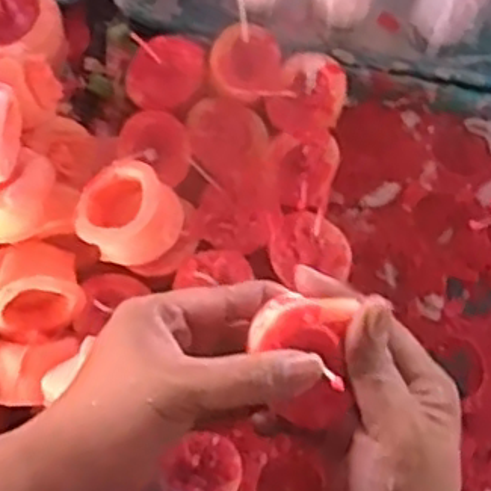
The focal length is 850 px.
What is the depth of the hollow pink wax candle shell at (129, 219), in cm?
50.8
